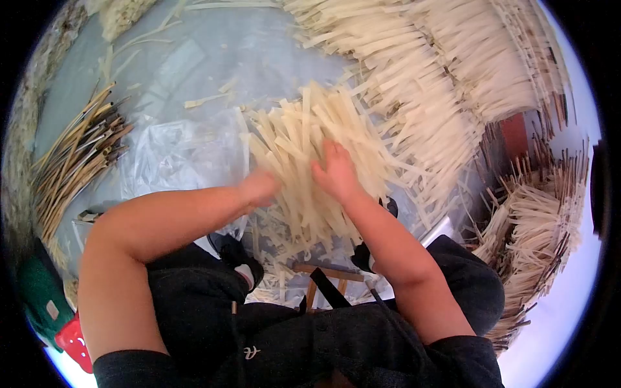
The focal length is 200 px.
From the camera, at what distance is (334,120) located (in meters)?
0.44

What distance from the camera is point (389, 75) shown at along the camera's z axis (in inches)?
17.38

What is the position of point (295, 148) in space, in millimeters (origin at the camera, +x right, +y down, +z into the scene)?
(-19, -97, 452)

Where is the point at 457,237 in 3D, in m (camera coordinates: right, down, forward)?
(0.692, 0.213, 0.679)

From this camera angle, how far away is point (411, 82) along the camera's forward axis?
44.6 cm

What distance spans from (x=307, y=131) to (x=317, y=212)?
204 mm

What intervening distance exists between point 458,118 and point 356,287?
718 mm

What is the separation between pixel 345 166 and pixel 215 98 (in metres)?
0.37

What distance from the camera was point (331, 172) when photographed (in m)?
0.38

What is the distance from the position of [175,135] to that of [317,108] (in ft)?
1.12

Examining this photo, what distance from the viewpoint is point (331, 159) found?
394 mm

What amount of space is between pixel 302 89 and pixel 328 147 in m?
0.16

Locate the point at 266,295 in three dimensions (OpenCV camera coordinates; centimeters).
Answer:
(-13.2, 36.7, 61.7)

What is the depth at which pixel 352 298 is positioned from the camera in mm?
701

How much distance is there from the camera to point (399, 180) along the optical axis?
1.869 feet

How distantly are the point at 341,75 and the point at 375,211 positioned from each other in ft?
1.27

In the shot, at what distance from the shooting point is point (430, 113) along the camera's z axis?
1.564 ft

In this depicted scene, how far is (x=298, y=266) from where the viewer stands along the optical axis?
0.60 meters
